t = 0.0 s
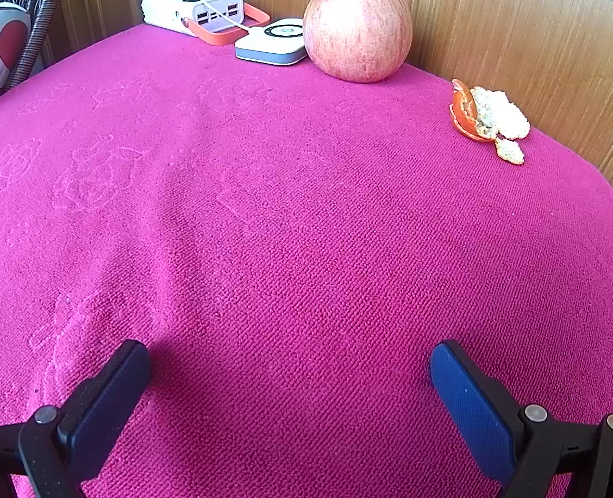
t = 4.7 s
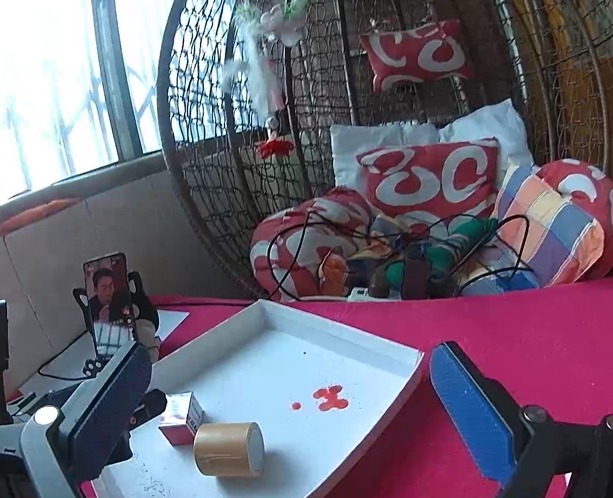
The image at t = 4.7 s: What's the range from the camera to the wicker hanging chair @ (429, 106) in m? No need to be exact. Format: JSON {"value_m": 0.93}
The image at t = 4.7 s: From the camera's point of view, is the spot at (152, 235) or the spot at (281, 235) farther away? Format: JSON {"value": "spot at (152, 235)"}
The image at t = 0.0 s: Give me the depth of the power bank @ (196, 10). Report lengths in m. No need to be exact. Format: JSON {"value_m": 0.27}
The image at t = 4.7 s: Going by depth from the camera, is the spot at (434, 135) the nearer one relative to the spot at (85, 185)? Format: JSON {"value": false}
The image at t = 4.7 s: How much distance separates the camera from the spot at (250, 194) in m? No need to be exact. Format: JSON {"value_m": 0.75}
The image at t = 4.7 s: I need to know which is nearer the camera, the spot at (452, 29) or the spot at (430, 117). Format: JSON {"value": "spot at (452, 29)"}
